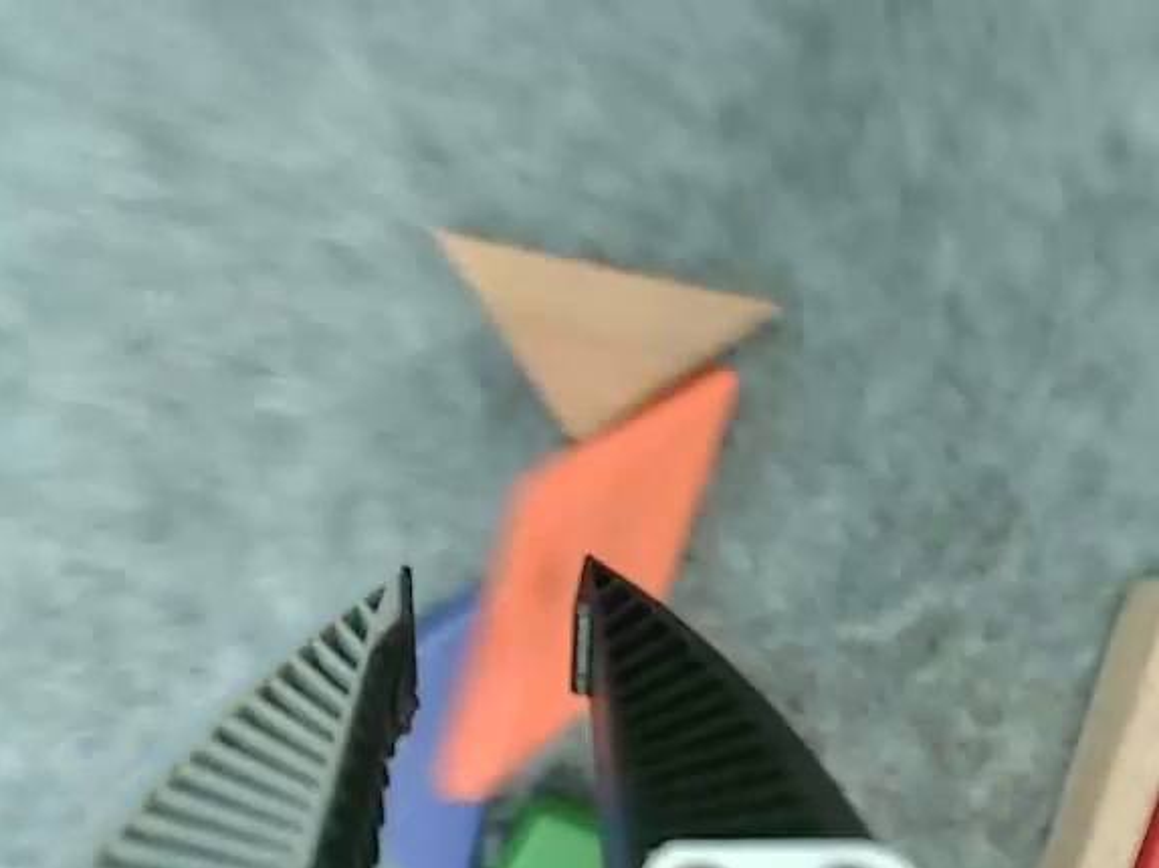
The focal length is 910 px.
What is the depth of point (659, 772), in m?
0.089
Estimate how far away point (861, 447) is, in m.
0.137
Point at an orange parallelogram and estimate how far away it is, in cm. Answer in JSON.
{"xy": [602, 491], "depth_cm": 12.8}
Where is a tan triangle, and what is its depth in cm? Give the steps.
Position in the image: (604, 319)
Edge pixels: (568, 437), (606, 266)
Span in pixels = √((606 - 568)² + (437 - 266)²) = 175 px
Real span ≈ 2.5 cm
Depth = focal length · real span / span in pixels = 910 · 2.5 / 175 = 13.0 cm
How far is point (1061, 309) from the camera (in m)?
0.132
